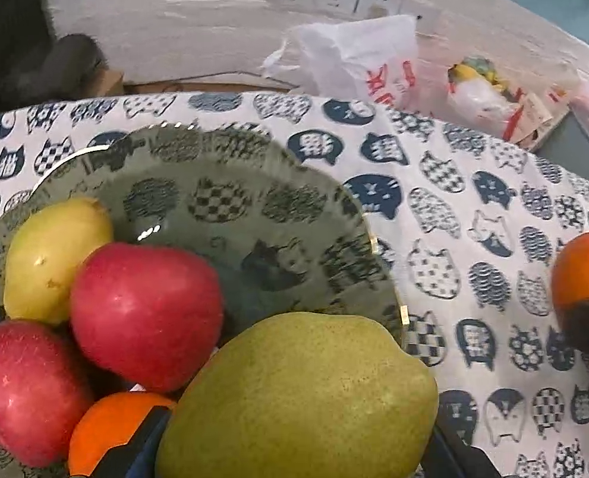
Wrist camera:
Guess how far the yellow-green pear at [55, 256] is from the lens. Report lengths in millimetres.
153 millimetres
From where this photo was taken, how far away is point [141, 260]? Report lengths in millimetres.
143 millimetres
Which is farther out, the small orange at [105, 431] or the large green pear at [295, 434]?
The small orange
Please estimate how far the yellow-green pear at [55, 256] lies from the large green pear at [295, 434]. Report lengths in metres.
0.151 metres
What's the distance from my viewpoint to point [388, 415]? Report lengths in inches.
2.9 inches
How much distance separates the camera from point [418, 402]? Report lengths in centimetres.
8.0 centimetres
